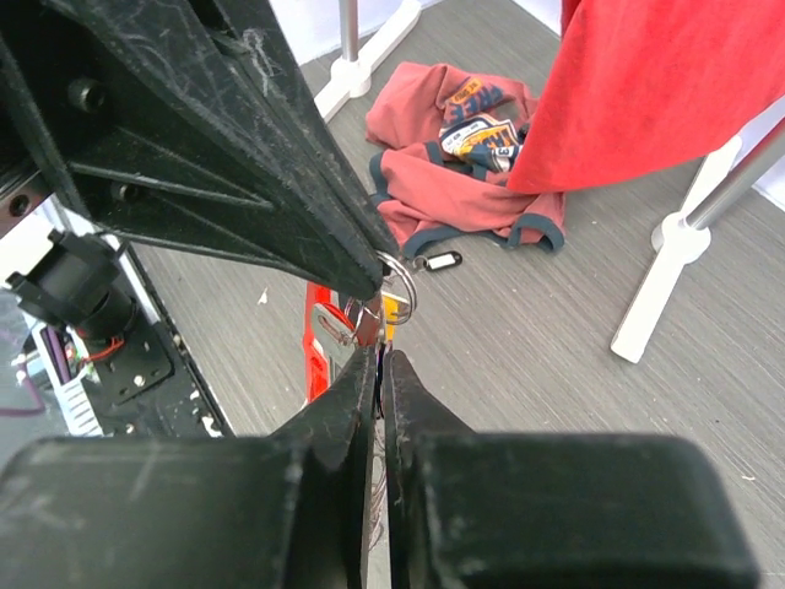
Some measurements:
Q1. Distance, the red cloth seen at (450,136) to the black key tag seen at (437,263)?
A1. The actual distance between the red cloth seen at (450,136) and the black key tag seen at (437,263) is close to 0.161 metres.

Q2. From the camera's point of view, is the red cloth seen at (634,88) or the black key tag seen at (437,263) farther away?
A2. Given the black key tag seen at (437,263) and the red cloth seen at (634,88), the farther one from the lens is the black key tag.

